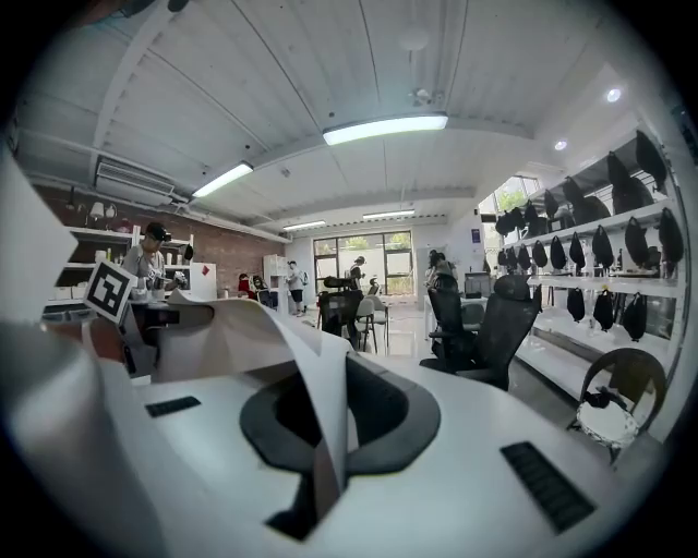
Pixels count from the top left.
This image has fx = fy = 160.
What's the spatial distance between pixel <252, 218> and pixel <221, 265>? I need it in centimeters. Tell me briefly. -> As the crow flies, pixel <252, 218> to pixel <221, 265> is 149 centimeters.
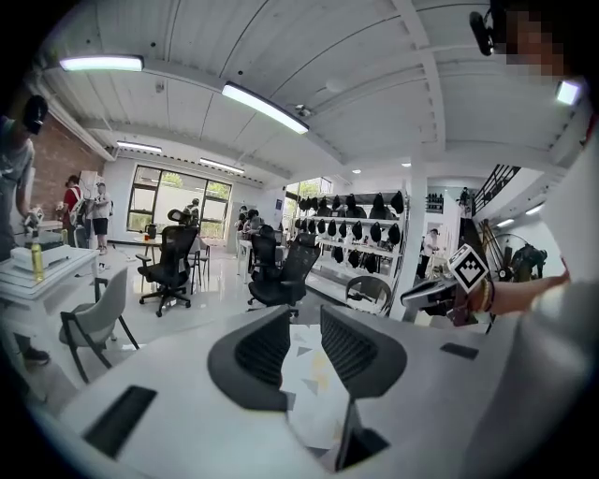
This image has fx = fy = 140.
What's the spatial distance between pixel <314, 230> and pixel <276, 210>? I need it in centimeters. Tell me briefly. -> As the crow flies, pixel <314, 230> to pixel <276, 210> is 317 centimeters.
